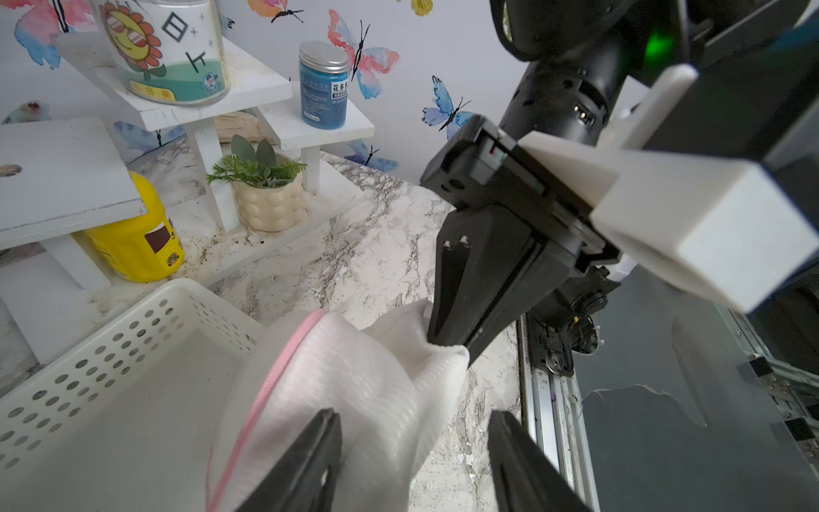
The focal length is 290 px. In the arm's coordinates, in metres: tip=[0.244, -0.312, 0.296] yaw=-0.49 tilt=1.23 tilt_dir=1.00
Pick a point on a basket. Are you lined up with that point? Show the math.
Basket: pixel (111, 355)
Where the gripper would land if lowered vertically: (350, 508)
Offset right in the picture ≈ -0.247 m
Offset up in the picture ≈ 0.098 m
Picture right, in the arm's axes = (cos(yaw), sin(yaw)) = (cos(-0.49), sin(-0.49)) = (0.882, -0.471)
Picture up, in the arm's axes = (-sin(yaw), cos(yaw)) = (0.471, 0.882)
Move = offset right × picture right + offset up × picture up = -0.247 × (0.882, -0.471) + 0.098 × (0.471, 0.882) = (-0.172, 0.203) m
New position = tip + move = (0.244, -0.312) + (-0.172, 0.203) = (0.072, -0.109) m
Length of the move = √((-0.172)² + 0.203²) = 0.266 m
Lined up (within 0.02 m)? 0.266 ≥ 0.02, so no
